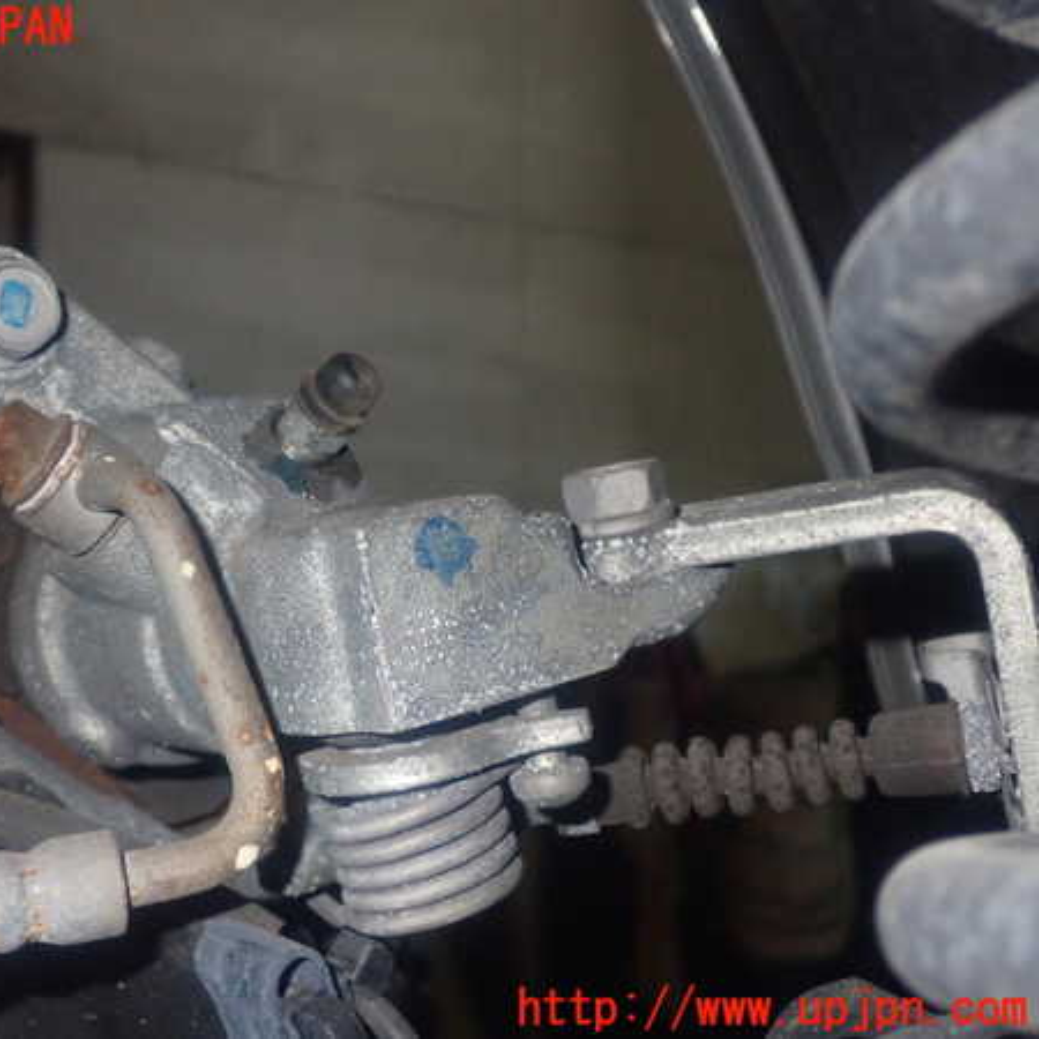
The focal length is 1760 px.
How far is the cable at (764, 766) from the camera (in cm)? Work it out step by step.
Edge pixels: (607, 785), (964, 747)
Physical size ~ 4.9 cm
Size in pixels = sqrt((964 - 607)**2 + (785 - 747)**2) = 359 px
Depth = focal length * physical size / size in pixels = 1760 * 4.9 / 359 = 24.0 cm
